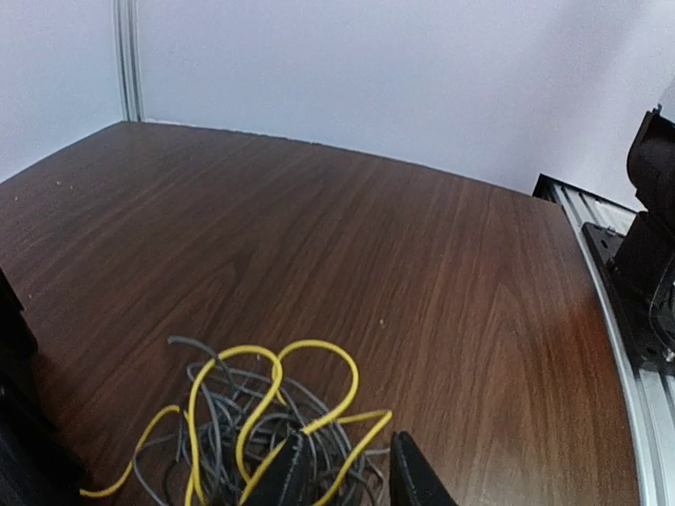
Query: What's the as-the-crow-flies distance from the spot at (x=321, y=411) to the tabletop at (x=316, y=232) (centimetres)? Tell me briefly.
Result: Straight line: 15.3 cm.
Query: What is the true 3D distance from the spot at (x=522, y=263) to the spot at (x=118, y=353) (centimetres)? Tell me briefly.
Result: Around 29.8 cm.
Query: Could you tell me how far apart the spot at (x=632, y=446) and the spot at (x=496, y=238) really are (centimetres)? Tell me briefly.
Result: approx 20.5 cm
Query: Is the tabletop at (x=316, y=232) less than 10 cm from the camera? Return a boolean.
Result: false
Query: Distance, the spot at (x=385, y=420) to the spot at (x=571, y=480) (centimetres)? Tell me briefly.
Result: Best guess: 10.2 cm.
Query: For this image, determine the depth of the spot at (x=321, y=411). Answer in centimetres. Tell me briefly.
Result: Estimated at 15.8 cm.
